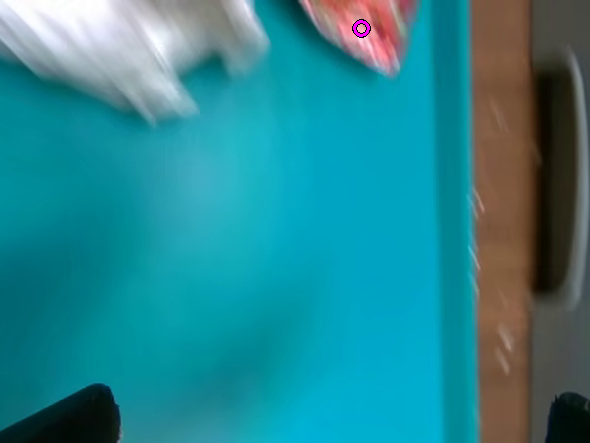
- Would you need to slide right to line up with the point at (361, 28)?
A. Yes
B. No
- A
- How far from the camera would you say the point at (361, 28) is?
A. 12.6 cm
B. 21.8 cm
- B
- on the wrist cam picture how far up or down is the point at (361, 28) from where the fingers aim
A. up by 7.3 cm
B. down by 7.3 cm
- A
